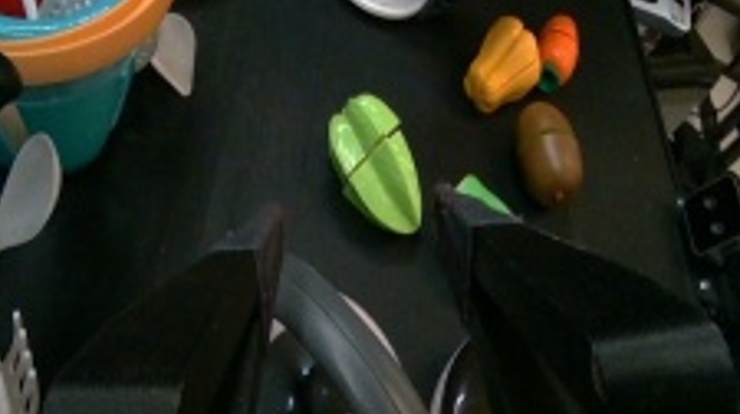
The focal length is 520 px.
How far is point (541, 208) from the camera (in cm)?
39.9
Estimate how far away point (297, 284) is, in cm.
18.2
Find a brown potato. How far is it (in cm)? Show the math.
Pixel: (547, 149)
Opposite edges: (518, 154), (580, 154)
Span in pixels = 580 - 518 = 62 px
True span ≈ 4.4 cm
Distance = focal length * true span / span in pixels = 520 * 4.4 / 62 = 36.9 cm
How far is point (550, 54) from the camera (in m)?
0.433
